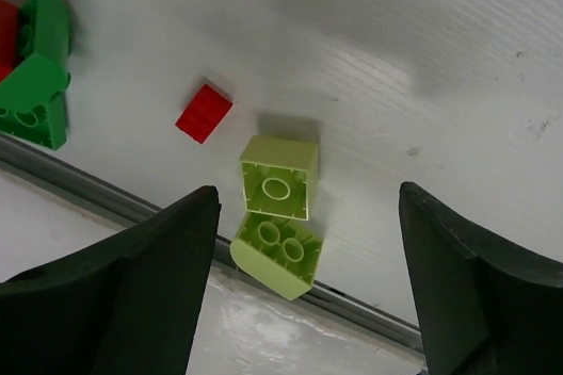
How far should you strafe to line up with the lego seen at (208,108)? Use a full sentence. With respect to the gripper tips, the lateral displacement of the lego seen at (208,108) is 0.05 m to the left.
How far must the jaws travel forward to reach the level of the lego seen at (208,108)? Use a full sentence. In the gripper's forward direction, the gap from the tips to the lego seen at (208,108) measures 0.05 m.
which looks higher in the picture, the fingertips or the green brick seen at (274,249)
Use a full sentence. The fingertips are higher in the picture.
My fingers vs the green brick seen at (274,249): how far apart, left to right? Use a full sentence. The TCP must translate sideways to align with the green brick seen at (274,249), by 0.02 m to the left.
